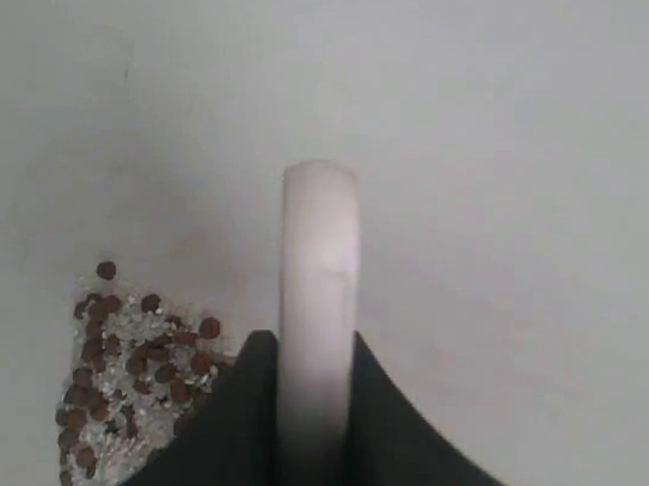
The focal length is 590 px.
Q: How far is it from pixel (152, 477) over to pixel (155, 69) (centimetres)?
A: approximately 20.1cm
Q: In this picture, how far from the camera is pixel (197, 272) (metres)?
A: approximately 0.228m
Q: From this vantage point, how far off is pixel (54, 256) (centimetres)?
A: approximately 27.1cm
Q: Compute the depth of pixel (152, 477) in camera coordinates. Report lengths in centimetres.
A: approximately 7.0cm
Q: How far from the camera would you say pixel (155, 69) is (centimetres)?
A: approximately 23.8cm
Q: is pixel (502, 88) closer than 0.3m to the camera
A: yes
